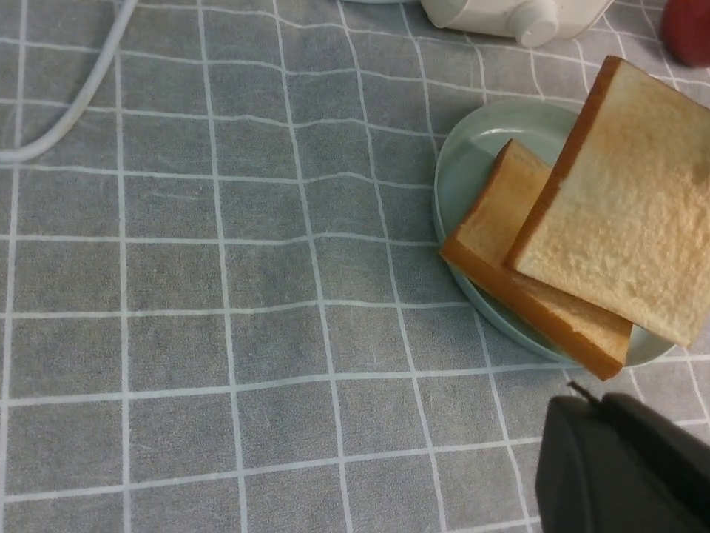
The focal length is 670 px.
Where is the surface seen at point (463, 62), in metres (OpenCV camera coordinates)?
(0.073, -0.137, 0.456)

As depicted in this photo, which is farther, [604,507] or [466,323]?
[466,323]

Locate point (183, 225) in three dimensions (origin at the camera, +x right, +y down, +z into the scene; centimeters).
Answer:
(-8.7, -2.1, 33.6)

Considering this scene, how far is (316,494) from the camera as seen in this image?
1.023 feet

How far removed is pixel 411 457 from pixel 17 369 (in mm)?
190

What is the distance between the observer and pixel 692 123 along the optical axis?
0.336 meters

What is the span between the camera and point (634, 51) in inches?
21.66

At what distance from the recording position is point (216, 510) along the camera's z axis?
0.943 feet

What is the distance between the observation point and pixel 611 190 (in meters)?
0.336

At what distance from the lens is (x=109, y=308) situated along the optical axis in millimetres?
302

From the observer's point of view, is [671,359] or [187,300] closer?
[187,300]

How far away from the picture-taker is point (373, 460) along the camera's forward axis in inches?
13.05

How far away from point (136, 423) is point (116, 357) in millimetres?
31

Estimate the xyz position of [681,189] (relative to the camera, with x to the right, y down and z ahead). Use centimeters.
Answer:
(16.1, -3.8, 33.9)

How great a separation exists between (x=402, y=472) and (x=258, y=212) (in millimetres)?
155

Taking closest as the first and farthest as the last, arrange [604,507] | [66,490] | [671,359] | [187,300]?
1. [604,507]
2. [66,490]
3. [187,300]
4. [671,359]

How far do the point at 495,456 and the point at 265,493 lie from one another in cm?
13.3

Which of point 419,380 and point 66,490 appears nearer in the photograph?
point 66,490

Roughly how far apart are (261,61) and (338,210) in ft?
0.335

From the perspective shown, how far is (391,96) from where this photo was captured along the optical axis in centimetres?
42.0

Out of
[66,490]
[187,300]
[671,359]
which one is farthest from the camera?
[671,359]

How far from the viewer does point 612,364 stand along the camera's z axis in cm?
35.0

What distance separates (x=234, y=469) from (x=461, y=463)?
12.3 cm
